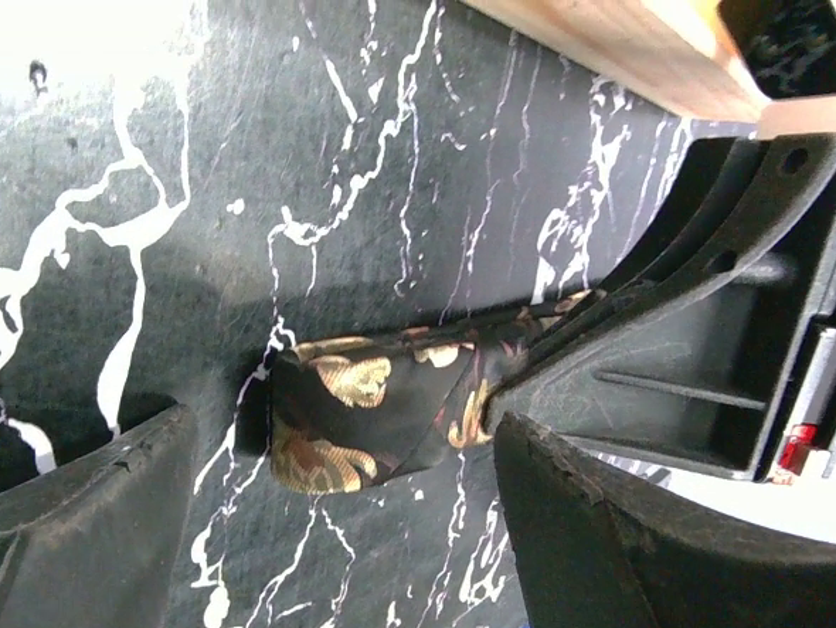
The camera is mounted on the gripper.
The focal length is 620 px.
How far am I from the fabric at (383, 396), measured at the fingertips?
13 millimeters.
